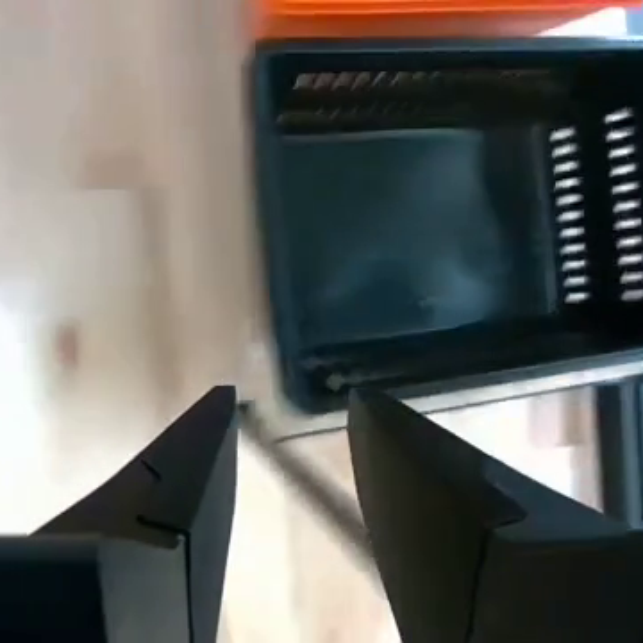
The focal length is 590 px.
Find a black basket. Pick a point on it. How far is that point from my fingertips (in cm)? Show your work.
Where the fingertips would meet: pixel (302, 422), depth ~ 10.9 cm
Black basket: pixel (468, 233), depth ~ 26.9 cm
Forward = object depth - fingertip depth = 26.9 - 10.9 = 16.0 cm
Right of the fingertips ~ 9.3 cm
Down from the fingertips ~ -6.0 cm
Distance = sqrt(forward**2 + right**2 + down**2) = sqrt(16.0**2 + 9.3**2 + (-6.0)**2) = 19.5 cm
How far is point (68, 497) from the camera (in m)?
0.259
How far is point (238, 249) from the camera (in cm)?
27.5
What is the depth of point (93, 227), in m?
0.259
